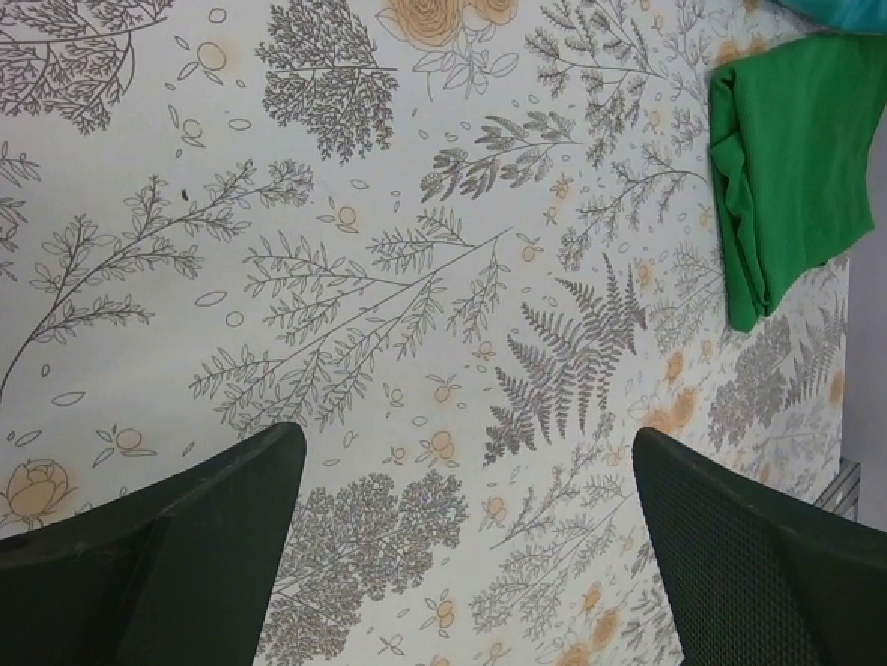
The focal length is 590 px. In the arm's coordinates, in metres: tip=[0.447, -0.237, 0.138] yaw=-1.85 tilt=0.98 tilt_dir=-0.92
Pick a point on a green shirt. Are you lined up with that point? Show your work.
Green shirt: at (797, 167)
Where the gripper would land, going straight down: (276, 378)
Offset right in the picture ~ 0.410 m
Offset up in the picture ~ 0.126 m
Picture right, in the arm's axes = (cos(yaw), sin(yaw)) = (cos(-1.85), sin(-1.85)) = (-0.276, -0.961)
Picture up, in the arm's axes = (-sin(yaw), cos(yaw)) = (0.961, -0.276)
Move = offset right * picture right + offset up * picture up = 0.410 * (-0.276, -0.961) + 0.126 * (0.961, -0.276) = (0.008, -0.429) m
Target = tip + move = (0.447, -0.237) + (0.008, -0.429) = (0.455, -0.666) m
Distance to move = sqrt(0.008**2 + (-0.429)**2) = 0.429 m
Lined up (within 0.02 m)? 0.429 >= 0.02, so no
